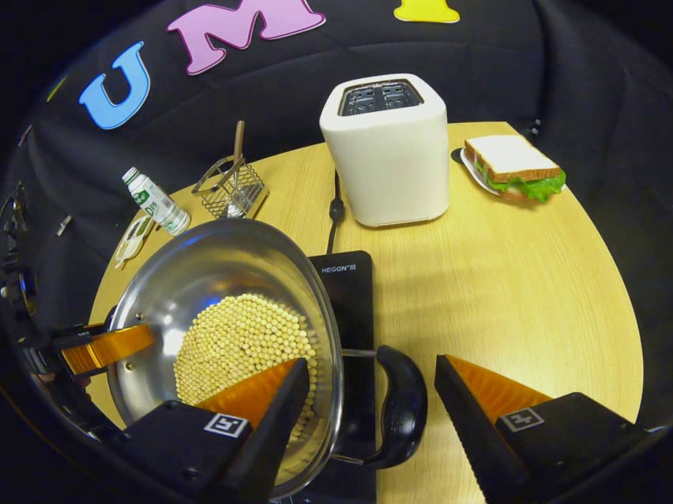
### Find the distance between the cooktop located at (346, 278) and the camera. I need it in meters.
0.240

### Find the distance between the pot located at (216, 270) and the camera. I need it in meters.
0.238

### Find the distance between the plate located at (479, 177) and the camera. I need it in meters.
0.303

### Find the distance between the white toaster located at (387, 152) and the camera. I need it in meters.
0.217

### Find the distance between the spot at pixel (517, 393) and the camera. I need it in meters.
0.073

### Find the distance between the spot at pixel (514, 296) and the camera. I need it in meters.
0.211

